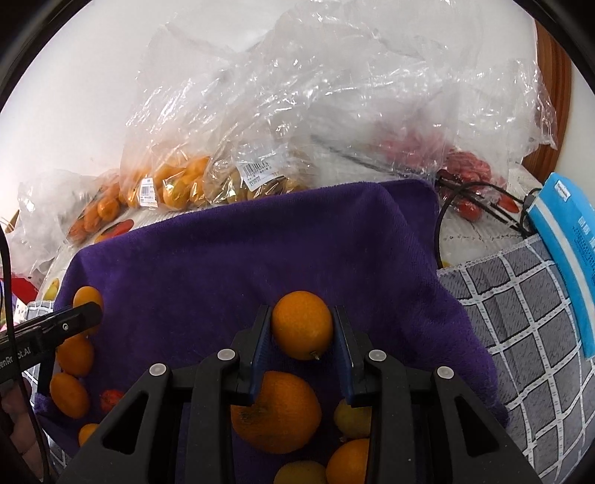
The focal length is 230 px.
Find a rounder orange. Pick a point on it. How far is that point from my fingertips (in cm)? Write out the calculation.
Where the fingertips would meet: pixel (304, 317), depth ~ 12.9 cm
Rounder orange: pixel (302, 325), depth ~ 10.0 cm
Ahead = object depth - fingertip depth = 10.0 - 12.9 = -2.9 cm
Right of the fingertips ~ -0.1 cm
Down from the fingertips ~ -0.4 cm
Straight-line distance = sqrt(ahead**2 + right**2 + down**2) = sqrt((-2.9)**2 + (-0.1)**2 + (-0.4)**2) = 2.9 cm
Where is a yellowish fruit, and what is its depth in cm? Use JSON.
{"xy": [351, 416], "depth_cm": 7.6}
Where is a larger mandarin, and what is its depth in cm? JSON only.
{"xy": [277, 411], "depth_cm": 7.5}
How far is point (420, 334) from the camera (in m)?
0.093
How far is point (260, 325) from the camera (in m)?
0.097
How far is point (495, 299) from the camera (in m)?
0.115
